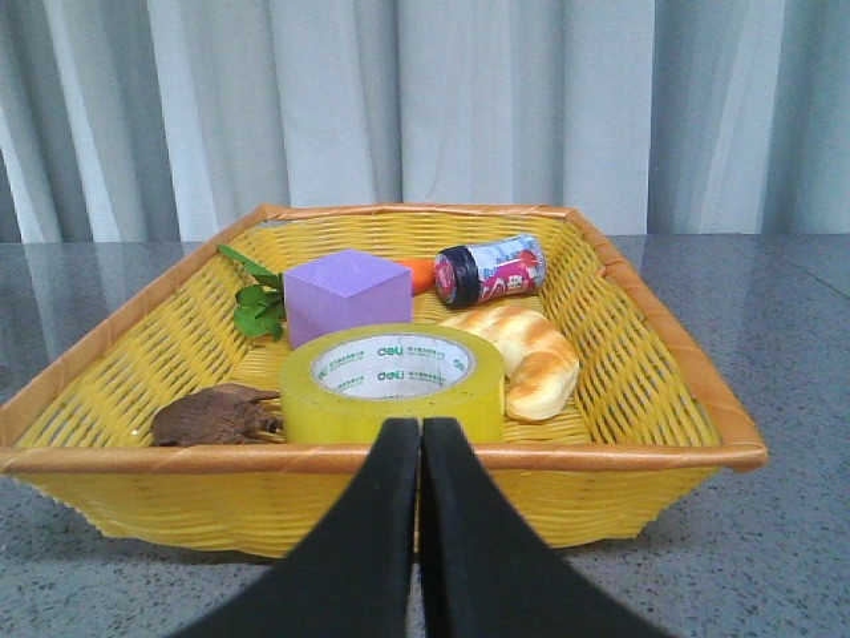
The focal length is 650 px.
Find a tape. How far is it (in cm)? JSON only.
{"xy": [355, 378], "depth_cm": 35.1}
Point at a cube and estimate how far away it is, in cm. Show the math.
Pixel: (347, 289)
Endpoints: (285, 306), (411, 277)
Size in pixels = √((411 - 285)² + (306 - 277)²) = 129 px
Real size ≈ 8.3 cm
Depth = focal length · real size / size in pixels = 650 · 8.3 / 129 = 41.8 cm
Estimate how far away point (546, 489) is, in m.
0.23
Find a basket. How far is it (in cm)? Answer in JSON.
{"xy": [651, 422], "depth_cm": 28.8}
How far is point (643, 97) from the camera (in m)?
0.66
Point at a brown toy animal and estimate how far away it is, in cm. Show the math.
Pixel: (219, 415)
Endpoints: (154, 417), (266, 412)
Size in pixels = √((266 - 154)² + (417 - 412)²) = 112 px
Real size ≈ 5.3 cm
Depth = focal length · real size / size in pixels = 650 · 5.3 / 112 = 30.8 cm
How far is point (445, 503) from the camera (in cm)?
8.4
